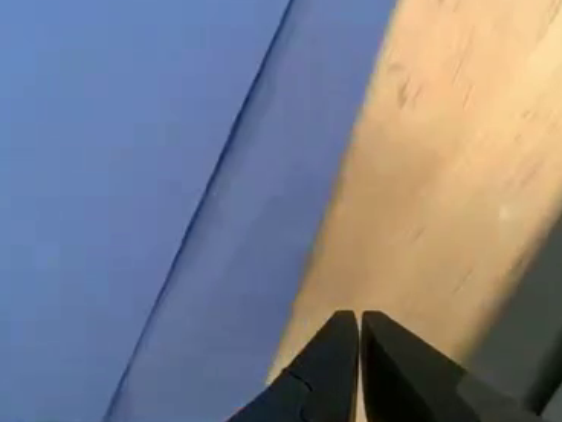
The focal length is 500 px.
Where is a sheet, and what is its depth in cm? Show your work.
Pixel: (209, 340)
Opposite edges: (213, 180), (319, 225)
Size in the image = sqrt((319 - 213)^2 + (225 - 180)^2) = 115 px
True size ≈ 2.8 cm
Distance = focal length * true size / size in the image = 500 * 2.8 / 115 = 12.2 cm
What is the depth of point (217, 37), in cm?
11.7
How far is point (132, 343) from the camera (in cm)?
12.8
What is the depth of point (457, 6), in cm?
11.3
